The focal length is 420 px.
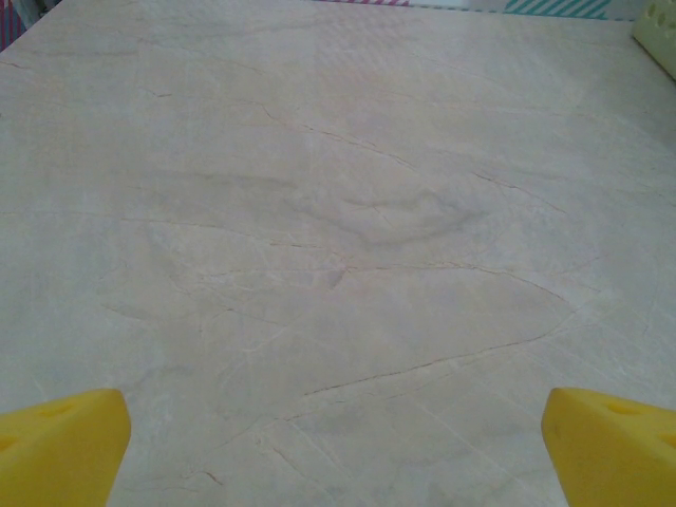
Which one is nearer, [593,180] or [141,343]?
[141,343]

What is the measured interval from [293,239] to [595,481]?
14.5cm

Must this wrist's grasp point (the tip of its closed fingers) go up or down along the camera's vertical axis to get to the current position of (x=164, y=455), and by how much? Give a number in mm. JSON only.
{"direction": "down", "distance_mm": 32}

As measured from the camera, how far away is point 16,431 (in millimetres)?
71

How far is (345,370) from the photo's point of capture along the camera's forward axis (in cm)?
15.7

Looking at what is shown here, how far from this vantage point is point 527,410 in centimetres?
14.9

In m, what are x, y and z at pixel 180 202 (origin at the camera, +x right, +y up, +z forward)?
(-0.076, 0.026, 0.208)

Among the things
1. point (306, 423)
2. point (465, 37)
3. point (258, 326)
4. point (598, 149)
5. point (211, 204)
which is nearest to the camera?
point (306, 423)

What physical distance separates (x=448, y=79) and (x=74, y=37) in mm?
278

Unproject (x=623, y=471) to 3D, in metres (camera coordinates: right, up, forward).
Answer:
(0.050, -0.037, 0.070)

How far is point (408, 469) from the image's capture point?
0.137 meters

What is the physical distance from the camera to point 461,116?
0.846 ft

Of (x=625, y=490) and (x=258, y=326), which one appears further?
(x=258, y=326)

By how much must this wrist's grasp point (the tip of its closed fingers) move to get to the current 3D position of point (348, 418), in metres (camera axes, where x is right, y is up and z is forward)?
(0.005, -0.023, 0.054)

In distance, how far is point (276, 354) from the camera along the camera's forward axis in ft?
0.526

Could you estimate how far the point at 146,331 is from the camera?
16.5cm

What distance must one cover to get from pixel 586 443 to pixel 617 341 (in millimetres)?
110

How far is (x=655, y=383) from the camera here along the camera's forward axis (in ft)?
0.513

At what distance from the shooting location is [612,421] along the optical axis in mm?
73

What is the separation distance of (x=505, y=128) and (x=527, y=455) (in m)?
0.188

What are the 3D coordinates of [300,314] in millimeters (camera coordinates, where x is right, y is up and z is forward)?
(-13, -24, 171)

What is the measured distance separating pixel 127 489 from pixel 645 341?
20.1cm

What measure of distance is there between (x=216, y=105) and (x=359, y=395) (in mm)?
199

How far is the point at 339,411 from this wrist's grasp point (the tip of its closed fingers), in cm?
5.9

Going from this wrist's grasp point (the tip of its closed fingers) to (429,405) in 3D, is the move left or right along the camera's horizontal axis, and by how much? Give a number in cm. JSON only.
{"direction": "right", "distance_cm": 3.5}

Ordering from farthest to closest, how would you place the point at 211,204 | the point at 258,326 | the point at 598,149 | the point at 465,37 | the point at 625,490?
1. the point at 465,37
2. the point at 598,149
3. the point at 211,204
4. the point at 258,326
5. the point at 625,490

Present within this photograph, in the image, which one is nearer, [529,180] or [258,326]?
[258,326]
